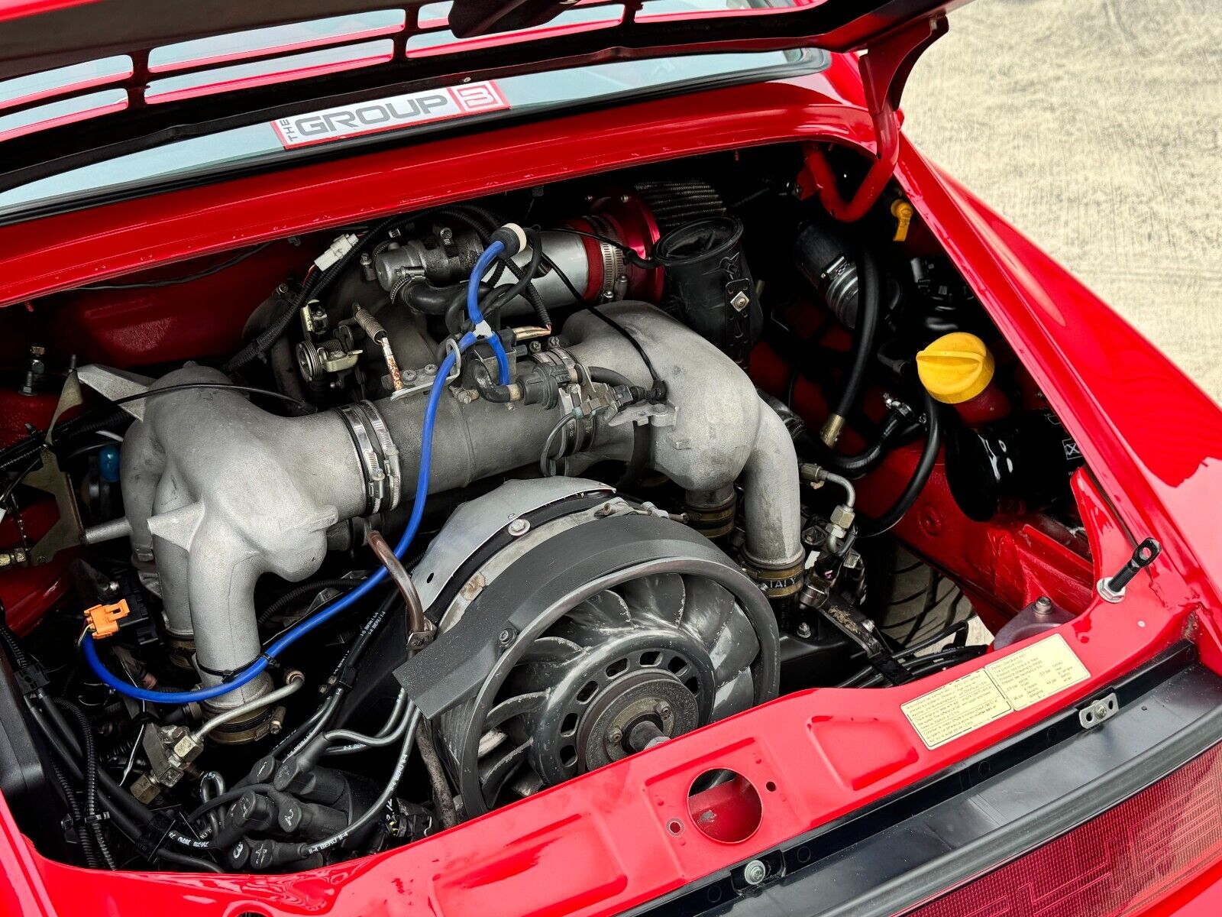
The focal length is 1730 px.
Checking: how far is the metal hose clamp at pixel <374, 454> from my camera right now?
Answer:
4.5 ft
If I drew a straight line from the aluminum intake manifold at pixel <321, 468> to the alternator housing at pixel <583, 642>, how long would it be?
Answer:
0.8 ft
Report the depth value at the alternator housing at pixel <583, 642>.
Answer:
4.3 ft
What's the depth of the aluminum intake manifold at pixel <321, 468> in this frame?
Answer:
4.5 ft
I wonder if the point at <156, 187> is further away from the camera than the point at <928, 304>.
Answer:
no
